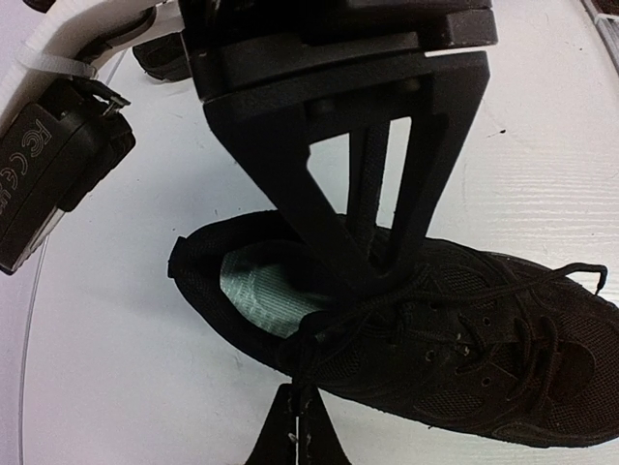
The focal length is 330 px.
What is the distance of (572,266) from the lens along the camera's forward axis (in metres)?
0.169

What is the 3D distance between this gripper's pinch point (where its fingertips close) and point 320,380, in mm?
33

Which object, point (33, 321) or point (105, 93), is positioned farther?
point (33, 321)

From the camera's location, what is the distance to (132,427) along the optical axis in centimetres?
25.1

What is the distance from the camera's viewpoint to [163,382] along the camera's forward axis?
0.254 metres

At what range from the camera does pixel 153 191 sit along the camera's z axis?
1.080ft

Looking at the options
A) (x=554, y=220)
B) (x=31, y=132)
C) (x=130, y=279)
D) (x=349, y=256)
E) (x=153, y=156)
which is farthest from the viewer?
(x=153, y=156)

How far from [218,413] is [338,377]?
0.160 m

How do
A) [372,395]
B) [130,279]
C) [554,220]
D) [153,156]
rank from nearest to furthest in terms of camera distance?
[372,395] → [554,220] → [130,279] → [153,156]

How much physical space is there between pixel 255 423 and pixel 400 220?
0.202 m

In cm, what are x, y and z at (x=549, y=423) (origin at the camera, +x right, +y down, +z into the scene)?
(11.3, 8.9, 10.1)

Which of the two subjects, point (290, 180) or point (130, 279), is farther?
point (130, 279)

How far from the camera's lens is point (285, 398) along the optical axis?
8.2 cm

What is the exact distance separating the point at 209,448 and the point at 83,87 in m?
0.265

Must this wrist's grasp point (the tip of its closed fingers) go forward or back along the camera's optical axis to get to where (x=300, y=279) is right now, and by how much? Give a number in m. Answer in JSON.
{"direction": "forward", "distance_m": 0.048}

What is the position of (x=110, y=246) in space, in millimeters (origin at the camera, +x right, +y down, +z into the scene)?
(-216, 23, 332)

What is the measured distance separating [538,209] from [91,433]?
0.476m

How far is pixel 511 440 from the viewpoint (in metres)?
0.112

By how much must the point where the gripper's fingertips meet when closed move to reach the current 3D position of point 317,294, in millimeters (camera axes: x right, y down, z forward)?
(7, -23, 43)

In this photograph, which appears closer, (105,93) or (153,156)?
(105,93)

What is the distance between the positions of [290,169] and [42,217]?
61mm

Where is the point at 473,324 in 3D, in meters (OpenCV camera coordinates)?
(0.069, 0.039, 0.117)

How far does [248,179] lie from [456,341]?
0.219 meters

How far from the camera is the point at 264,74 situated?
0.054m

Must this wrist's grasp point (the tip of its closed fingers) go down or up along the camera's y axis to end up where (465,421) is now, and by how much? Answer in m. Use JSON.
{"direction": "down", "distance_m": 0.033}

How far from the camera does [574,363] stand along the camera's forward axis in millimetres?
103

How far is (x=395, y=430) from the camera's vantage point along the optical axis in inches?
7.12
